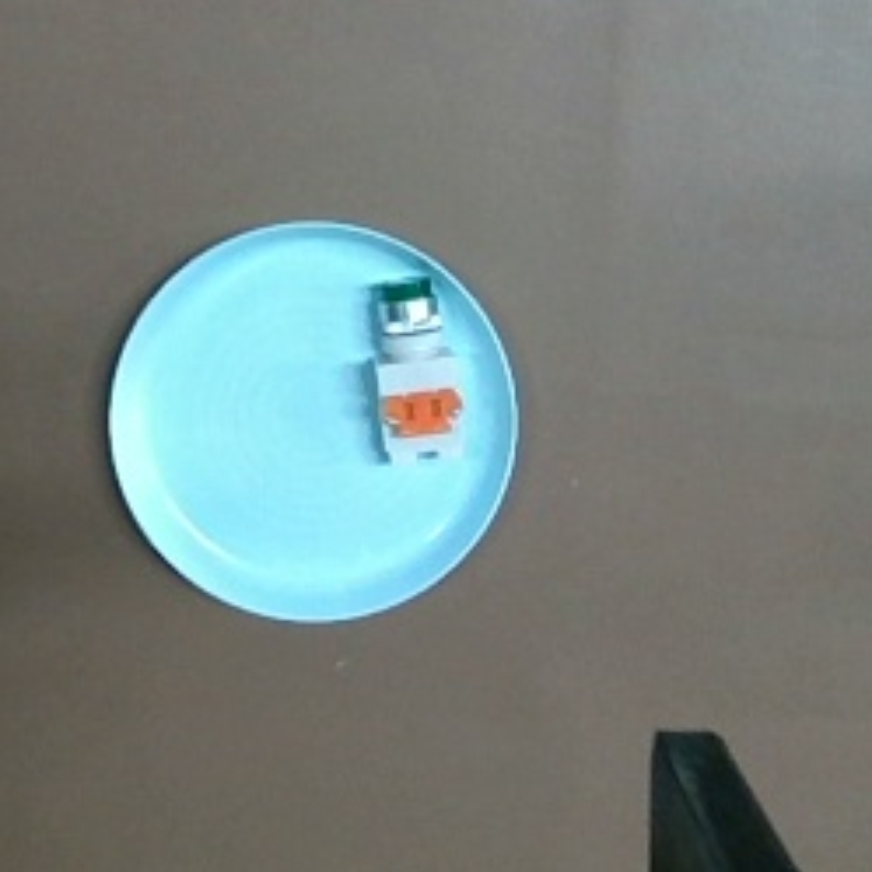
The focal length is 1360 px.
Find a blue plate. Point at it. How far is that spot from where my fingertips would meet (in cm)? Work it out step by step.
Where the fingertips would meet: at (258, 770), depth ≈ 16.4 cm
Blue plate: at (257, 478), depth ≈ 63.5 cm
Forward = object depth - fingertip depth = 63.5 - 16.4 = 47.1 cm
Right of the fingertips ≈ -3.0 cm
Down from the fingertips ≈ 4.1 cm
Straight-line distance = sqrt(forward^2 + right^2 + down^2) = sqrt(47.1^2 + (-3.0)^2 + 4.1^2) = 47.4 cm
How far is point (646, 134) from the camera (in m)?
0.620
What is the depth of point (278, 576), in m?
0.637
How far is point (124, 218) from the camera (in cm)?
62.5
